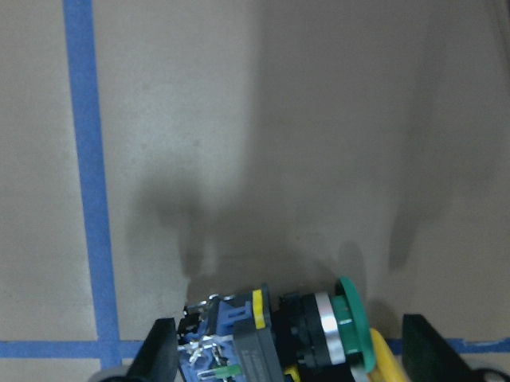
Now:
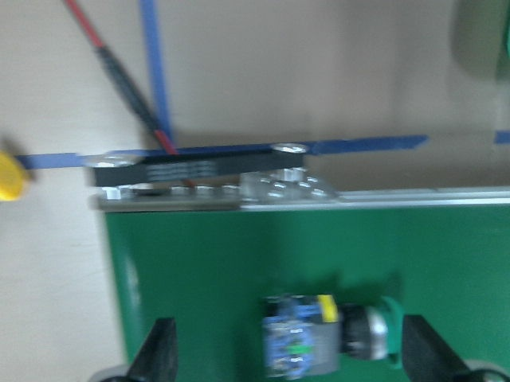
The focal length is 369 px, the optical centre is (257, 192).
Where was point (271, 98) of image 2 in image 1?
out of view
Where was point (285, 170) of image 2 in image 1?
out of view
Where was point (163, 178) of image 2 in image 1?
out of view
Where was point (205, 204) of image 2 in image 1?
out of view
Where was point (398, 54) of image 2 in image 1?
out of view
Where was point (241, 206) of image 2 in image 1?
out of view
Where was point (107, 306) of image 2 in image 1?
out of view
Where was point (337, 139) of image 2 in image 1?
out of view
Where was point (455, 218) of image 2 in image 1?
out of view
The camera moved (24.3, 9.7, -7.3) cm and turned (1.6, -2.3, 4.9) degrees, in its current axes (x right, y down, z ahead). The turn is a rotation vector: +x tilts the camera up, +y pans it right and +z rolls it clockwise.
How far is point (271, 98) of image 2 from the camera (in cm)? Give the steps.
Same point in image 1: out of view, so can't triangulate
Depth by eye ≈ 25.2 cm
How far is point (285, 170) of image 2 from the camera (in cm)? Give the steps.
Same point in image 1: out of view, so can't triangulate
Depth by eye ≈ 22.7 cm
